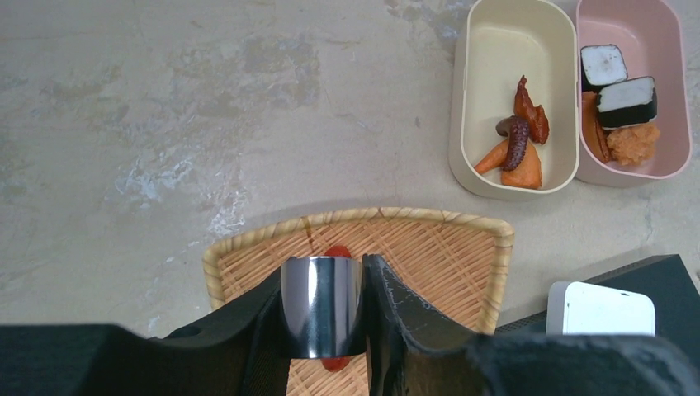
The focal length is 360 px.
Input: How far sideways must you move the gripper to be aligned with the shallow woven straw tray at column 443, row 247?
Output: right: 7.7 centimetres
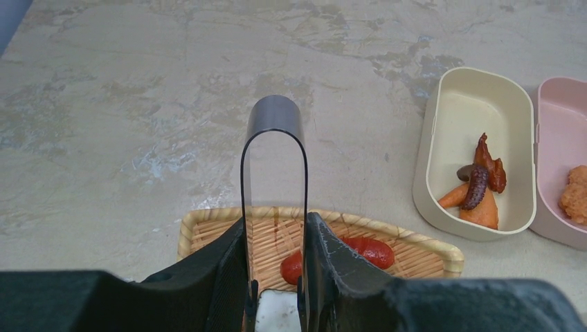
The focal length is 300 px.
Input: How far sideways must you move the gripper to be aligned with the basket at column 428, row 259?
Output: right: 11.2 centimetres
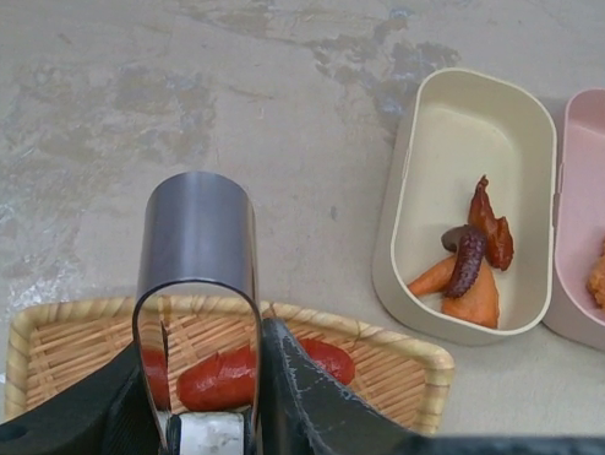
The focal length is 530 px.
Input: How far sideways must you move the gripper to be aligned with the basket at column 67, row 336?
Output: left: 8.5 centimetres
